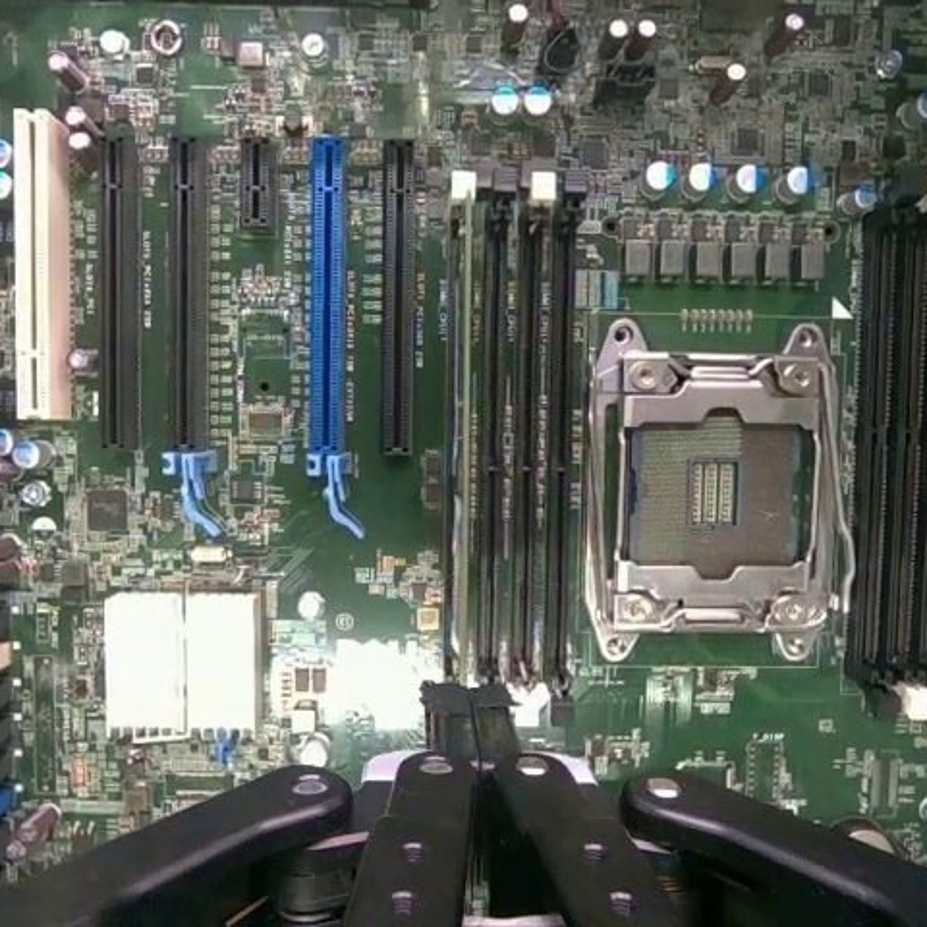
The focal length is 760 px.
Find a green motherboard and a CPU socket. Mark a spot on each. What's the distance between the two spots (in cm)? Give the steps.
Green motherboard: pixel (371, 481), depth ≈ 23.0 cm
CPU socket: pixel (715, 526), depth ≈ 23.0 cm
Difference across the image ≈ 10.5 cm
Depth difference = 23.0 − 23.0 = 0.0 cm
Straight-line distance = √(difference across the image² + depth difference²) = √(10.5² + 0.0²) = 10.5 cm
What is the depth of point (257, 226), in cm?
21.9
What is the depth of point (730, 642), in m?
0.234
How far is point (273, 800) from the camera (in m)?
0.096
